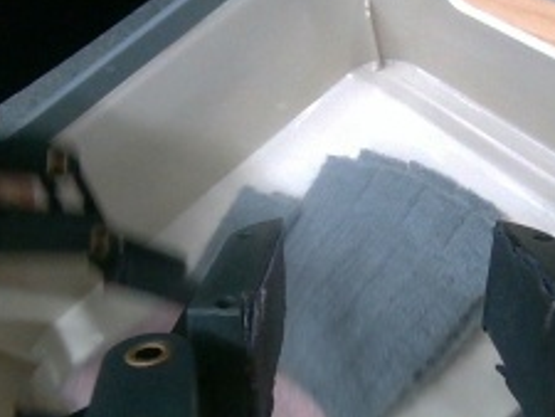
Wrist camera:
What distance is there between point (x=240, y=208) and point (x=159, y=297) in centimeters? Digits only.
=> 10.2
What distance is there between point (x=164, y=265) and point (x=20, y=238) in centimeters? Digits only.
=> 3.9
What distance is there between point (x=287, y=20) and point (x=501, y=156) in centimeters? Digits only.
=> 11.5
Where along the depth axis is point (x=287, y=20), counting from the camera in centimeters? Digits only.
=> 24.8
